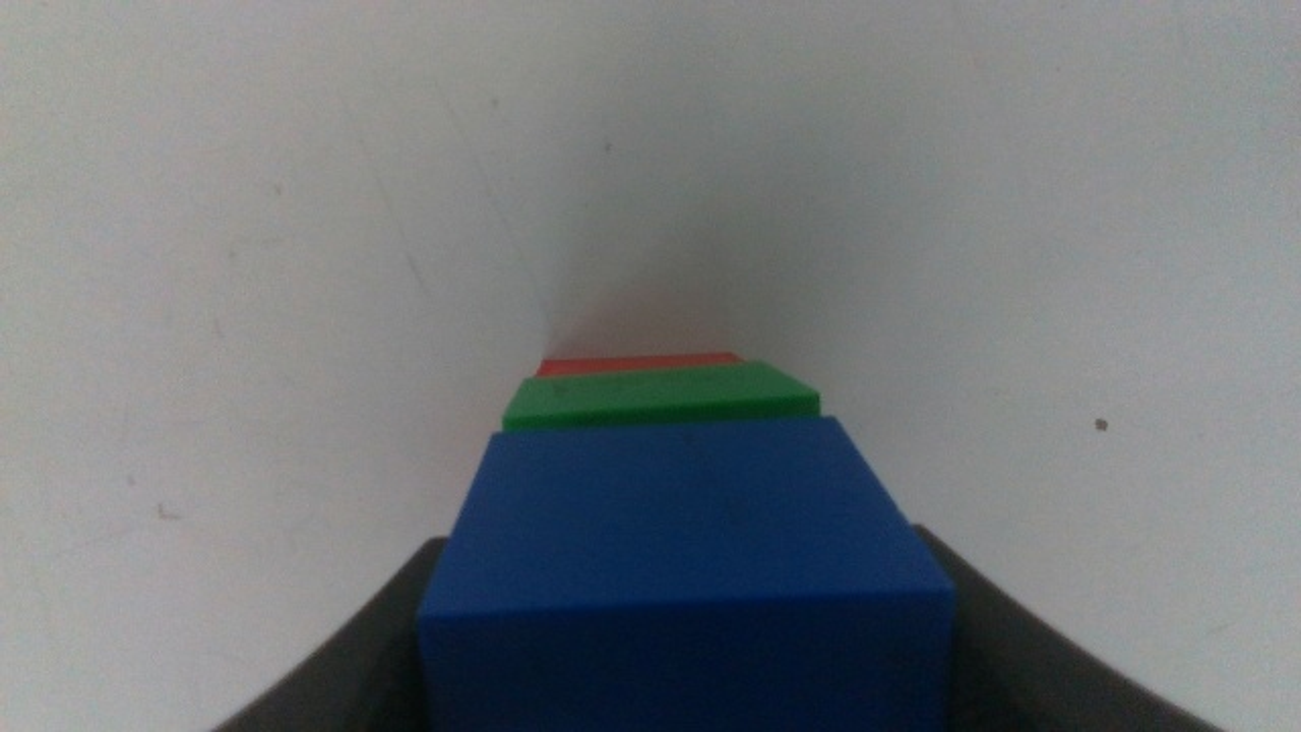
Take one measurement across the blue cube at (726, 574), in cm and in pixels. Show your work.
Actual size ≈ 5.5 cm
Edges: (436, 574), (942, 574)
Apparent size = 942 - 436 = 506 px
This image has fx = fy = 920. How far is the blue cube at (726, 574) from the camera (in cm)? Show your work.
Depth = focal length · actual size / apparent size = 920 · 5.5 / 506 = 10.0 cm
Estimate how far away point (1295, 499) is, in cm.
25.6
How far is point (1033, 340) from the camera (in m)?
0.245
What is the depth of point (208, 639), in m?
0.240
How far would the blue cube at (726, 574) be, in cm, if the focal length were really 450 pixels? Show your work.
Depth = focal length · actual size / apparent size = 450 · 5.5 / 506 = 4.9 cm
